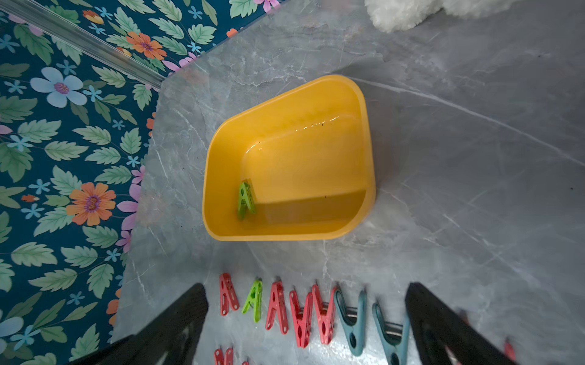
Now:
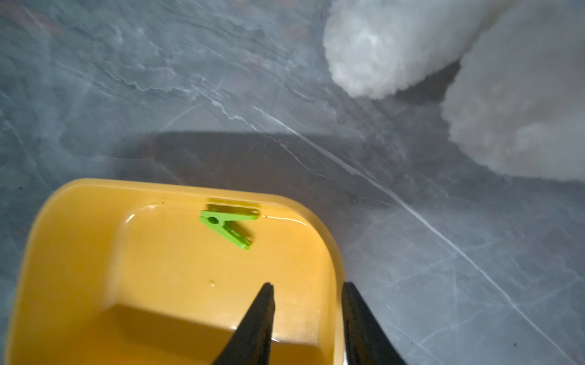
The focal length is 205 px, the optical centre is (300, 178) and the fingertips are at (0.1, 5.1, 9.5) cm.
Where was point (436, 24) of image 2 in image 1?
out of view
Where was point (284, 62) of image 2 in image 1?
[342, 37]
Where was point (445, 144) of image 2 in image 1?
[477, 46]
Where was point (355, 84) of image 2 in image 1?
[388, 20]
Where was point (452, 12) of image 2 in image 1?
out of view
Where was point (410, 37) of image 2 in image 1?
out of view
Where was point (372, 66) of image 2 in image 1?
[396, 0]
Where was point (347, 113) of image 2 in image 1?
[391, 53]
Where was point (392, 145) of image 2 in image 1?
[430, 62]
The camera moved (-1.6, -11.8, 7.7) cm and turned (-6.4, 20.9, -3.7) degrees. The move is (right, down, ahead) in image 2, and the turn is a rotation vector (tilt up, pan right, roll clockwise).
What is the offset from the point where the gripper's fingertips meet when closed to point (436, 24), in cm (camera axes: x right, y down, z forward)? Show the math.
In image 1: out of view, so can't triangulate
Estimated depth ~ 11.5 cm
Right of the camera ~ 7.6 cm
Down from the camera ~ -8.1 cm
Offset = (right, down, depth) - fingertips = (7.6, -8.1, 11.5) - (0.1, 5.1, 9.5) = (7.5, -13.2, 2.0) cm
Between the fingers? no
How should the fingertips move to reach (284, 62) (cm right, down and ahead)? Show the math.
In image 1: (342, 37)
Lens distortion: small, but non-square pixels can throw off triangulation
Estimated depth ~ 21.2 cm
Right of the camera ~ -1.7 cm
Down from the camera ~ -11.1 cm
Offset = (right, down, depth) - fingertips = (-1.7, -11.1, 21.2) - (0.1, 5.1, 9.5) = (-1.8, -16.2, 11.7) cm
Between the fingers? no
